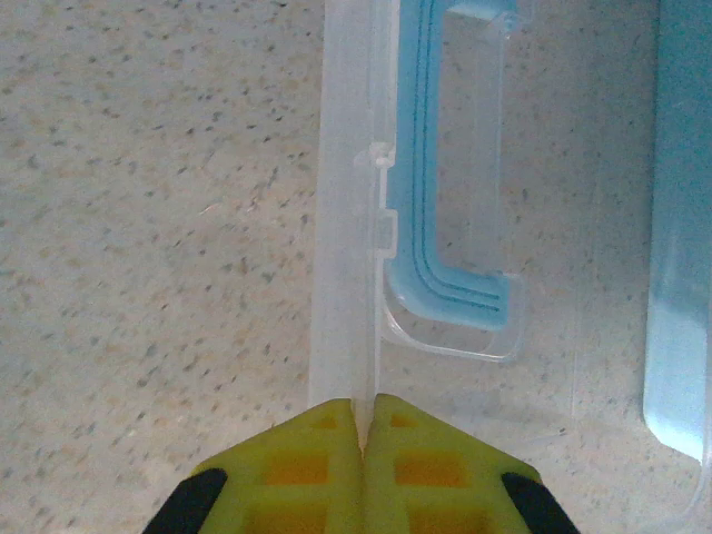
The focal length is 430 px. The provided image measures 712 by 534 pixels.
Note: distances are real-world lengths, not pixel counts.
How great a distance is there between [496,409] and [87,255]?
0.564ft

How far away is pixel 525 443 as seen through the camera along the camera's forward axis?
0.195 meters

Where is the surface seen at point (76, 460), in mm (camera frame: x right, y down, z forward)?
(-93, 64, 143)

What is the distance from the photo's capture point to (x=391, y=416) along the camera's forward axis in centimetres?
8.1

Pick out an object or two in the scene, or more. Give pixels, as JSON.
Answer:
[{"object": "clear lid", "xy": [345, 223]}]

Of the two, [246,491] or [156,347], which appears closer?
[246,491]

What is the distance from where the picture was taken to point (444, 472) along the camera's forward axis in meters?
0.069

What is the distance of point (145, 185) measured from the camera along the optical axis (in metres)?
0.147

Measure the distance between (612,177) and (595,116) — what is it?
0.030 metres

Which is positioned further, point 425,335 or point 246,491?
point 425,335

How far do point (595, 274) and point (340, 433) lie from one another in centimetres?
17.6

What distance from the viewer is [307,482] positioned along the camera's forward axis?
0.218 ft

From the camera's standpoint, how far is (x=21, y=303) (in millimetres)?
137

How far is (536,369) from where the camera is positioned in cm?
19.5

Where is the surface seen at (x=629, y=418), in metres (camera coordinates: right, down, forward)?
(0.135, 0.076, 0.212)

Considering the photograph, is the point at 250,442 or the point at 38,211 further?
the point at 38,211

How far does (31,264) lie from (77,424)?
55mm

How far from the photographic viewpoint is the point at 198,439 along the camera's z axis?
0.504ft
